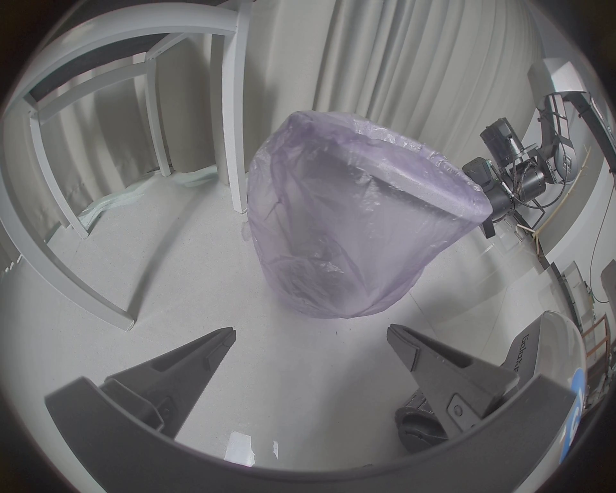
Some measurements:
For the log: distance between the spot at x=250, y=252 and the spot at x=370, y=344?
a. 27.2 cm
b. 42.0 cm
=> a
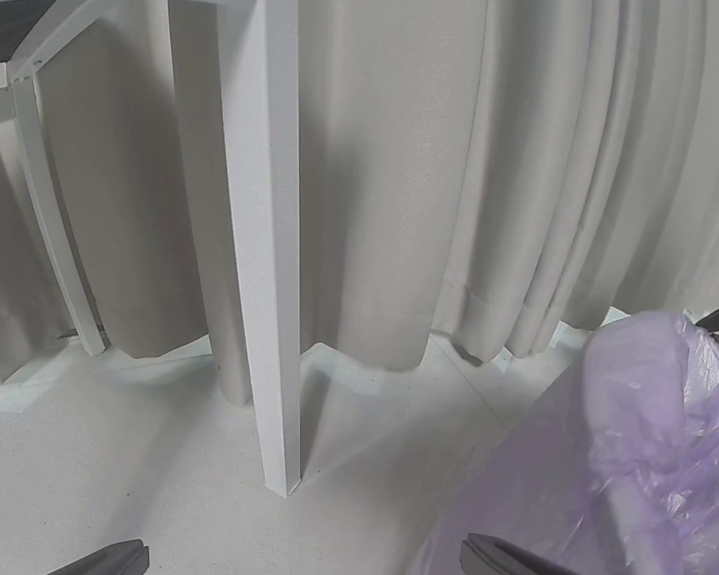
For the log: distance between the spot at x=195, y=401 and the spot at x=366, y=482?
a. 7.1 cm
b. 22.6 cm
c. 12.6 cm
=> b
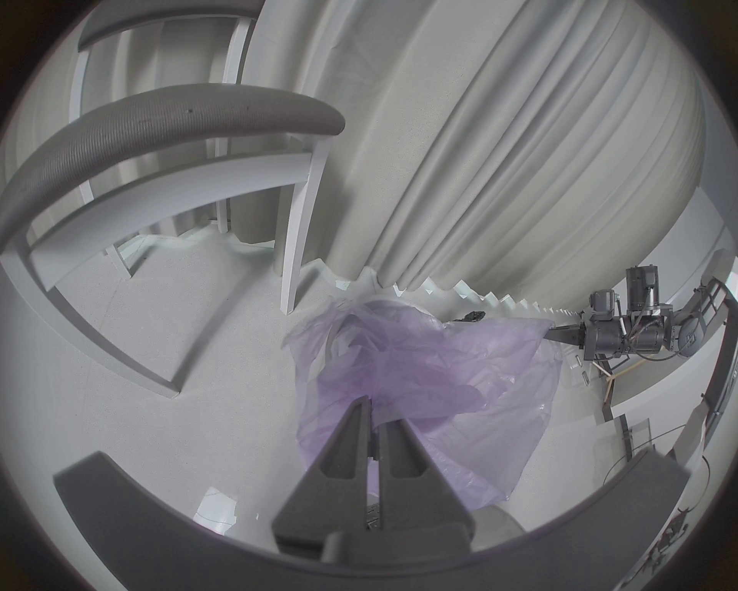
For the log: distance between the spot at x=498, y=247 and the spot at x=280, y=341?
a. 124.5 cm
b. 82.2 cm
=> b
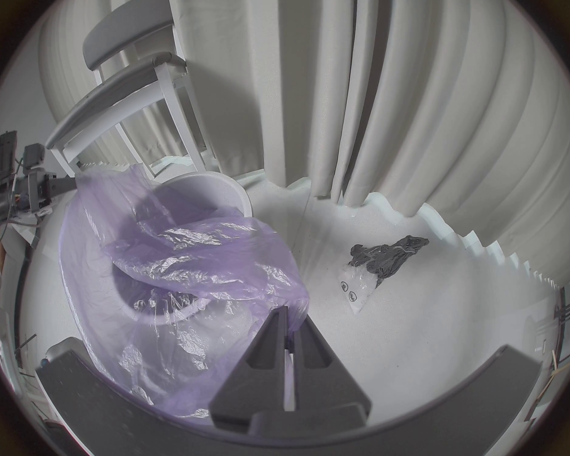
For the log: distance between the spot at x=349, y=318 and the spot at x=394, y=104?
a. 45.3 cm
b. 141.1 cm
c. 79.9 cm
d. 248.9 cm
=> a
